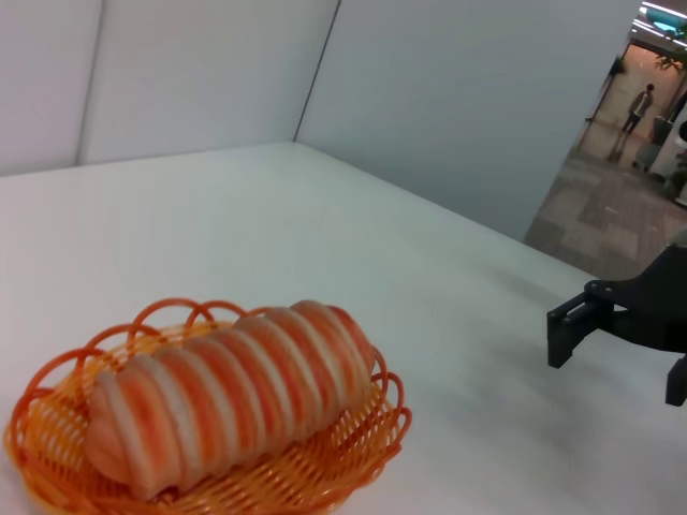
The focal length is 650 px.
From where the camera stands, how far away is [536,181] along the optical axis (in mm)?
839

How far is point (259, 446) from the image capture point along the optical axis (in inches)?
10.63

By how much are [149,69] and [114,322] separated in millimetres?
289

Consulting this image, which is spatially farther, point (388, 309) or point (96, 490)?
point (388, 309)

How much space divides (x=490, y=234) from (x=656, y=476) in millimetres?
413

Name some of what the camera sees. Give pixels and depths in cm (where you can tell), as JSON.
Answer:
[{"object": "basket", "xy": [334, 472], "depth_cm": 29.0}, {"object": "bread", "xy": [227, 398]}]

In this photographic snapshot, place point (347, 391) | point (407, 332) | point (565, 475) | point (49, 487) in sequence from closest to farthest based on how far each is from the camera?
point (49, 487) < point (347, 391) < point (565, 475) < point (407, 332)

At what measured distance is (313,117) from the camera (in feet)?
2.920

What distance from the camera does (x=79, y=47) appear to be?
497 millimetres

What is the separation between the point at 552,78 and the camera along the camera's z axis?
791mm

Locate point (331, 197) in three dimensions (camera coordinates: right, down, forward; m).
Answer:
(-0.006, -0.070, 0.720)

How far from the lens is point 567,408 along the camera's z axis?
45.5 centimetres

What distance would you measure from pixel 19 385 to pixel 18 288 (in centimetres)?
8.8

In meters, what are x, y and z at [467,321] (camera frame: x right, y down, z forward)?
(0.107, 0.049, 0.535)

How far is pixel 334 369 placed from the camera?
300 mm

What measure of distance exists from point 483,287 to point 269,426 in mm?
390

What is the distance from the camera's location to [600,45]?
76.5cm

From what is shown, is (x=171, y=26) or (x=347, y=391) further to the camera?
(x=171, y=26)
